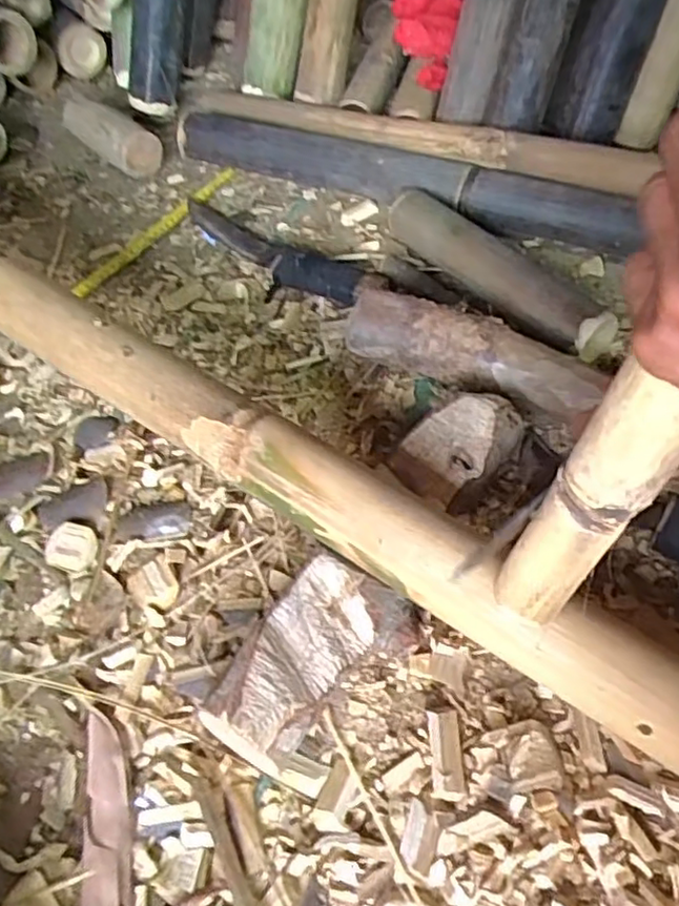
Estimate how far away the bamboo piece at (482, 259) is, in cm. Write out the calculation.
Endpoints: (389, 206), (581, 325)
Actual size: about 22.6 cm
Size in the image = sqrt((581 - 389)^2 + (325 - 206)^2) = 226 px
Focal length: about 680 px
Depth = focal length * actual size / size in the image = 680 * 22.6 / 226 = 68.0 cm
